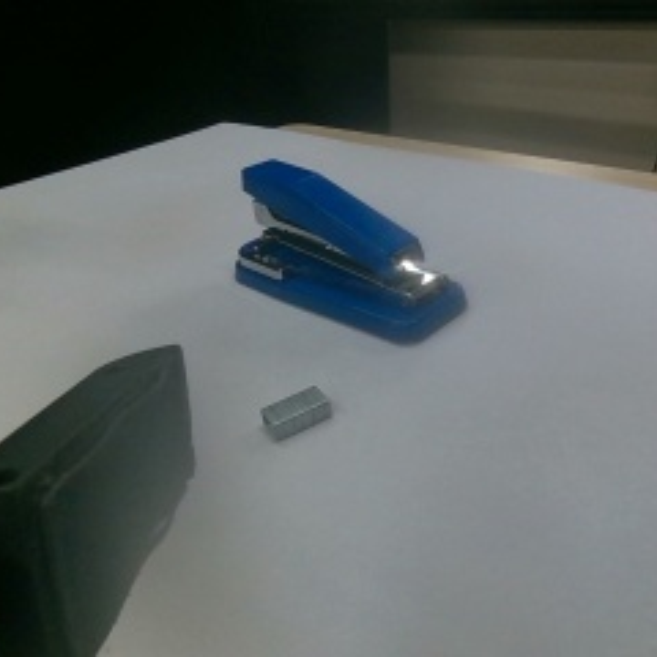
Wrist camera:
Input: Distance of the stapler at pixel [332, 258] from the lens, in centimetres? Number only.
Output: 29.9
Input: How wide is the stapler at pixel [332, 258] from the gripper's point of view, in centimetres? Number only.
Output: 5.6
